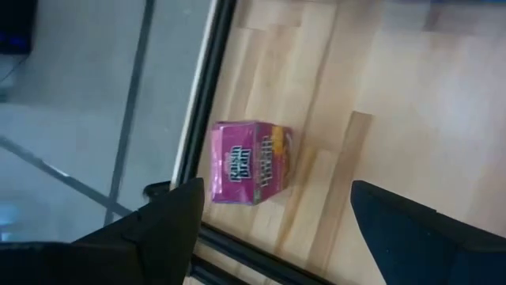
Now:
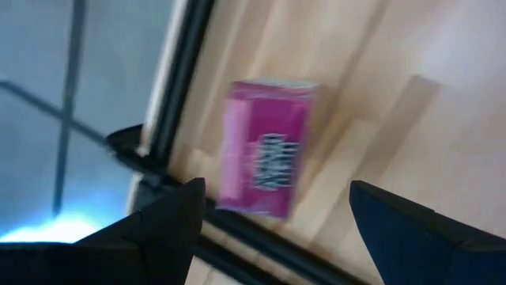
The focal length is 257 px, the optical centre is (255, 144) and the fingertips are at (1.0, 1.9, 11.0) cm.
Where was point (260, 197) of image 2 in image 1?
[234, 189]
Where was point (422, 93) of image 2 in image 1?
[361, 123]
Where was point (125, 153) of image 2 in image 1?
[157, 196]
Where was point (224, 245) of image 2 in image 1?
[235, 274]
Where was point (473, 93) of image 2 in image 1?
[396, 118]
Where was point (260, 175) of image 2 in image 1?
[232, 173]
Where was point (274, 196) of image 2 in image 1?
[242, 186]
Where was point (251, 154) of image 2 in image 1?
[226, 160]
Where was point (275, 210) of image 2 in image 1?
[245, 197]
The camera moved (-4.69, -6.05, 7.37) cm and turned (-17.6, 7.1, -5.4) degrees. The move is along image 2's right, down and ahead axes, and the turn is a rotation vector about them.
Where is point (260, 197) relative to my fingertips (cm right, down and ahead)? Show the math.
In image 1: (234, 189)
Lens distortion: small
With the camera's turn undone = (234, 189) rotated by (17.6, -7.1, 5.4) degrees = (201, 106)
Shift in y = 106 - 197 = -91 px
Pixels from centre = 106 - 144 = -38 px
Depth = (focal length * move down - pixels from centre * move ahead) / shift = (257 * (-6.05) - (-38) * 7.37) / (-91) = (-1554.85 - (-280.06)) / (-91) = -1274.79 / (-91) = 14.0 cm
Right of the camera = (x - centre x) * depth / focal length = (260 - 255) * 14.0 / 257 = 0.3 cm
Down from the camera = (y - centre y) * depth / focal length = (197 - 144) * 14.0 / 257 = 2.9 cm
From the fingertips = (right, down, depth) - fingertips = (0.3, 2.9, 14.0) - (1.0, 1.9, 11.0) = (-0.7, 1.0, 3.0) cm
Would closing now pinch that exact spot? no
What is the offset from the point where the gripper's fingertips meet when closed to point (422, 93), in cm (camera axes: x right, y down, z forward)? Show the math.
In image 1: (361, 123)
Lens distortion: small
With the camera's turn undone = (361, 123) rotated by (17.6, -7.1, 5.4) degrees = (336, 51)
Shift in x = 336 - 422 = -86 px
Pixels from centre = 336 - 255 = 81 px
Depth = (focal length * move right - pixels from centre * move ahead) / shift = (257 * (-4.69) - 81 * 7.37) / (-86) = (-1205.33 - 596.97) / (-86) = -1802.3 / (-86) = 21.0 cm
Right of the camera ≈ 13.8 cm
Down from the camera ≈ -4.3 cm
From the fingertips = (right, down, depth) - fingertips = (13.8, -4.3, 21.0) - (1.0, 1.9, 11.0) = (12.8, -6.2, 10.0) cm
Would closing now pinch that exact spot? no
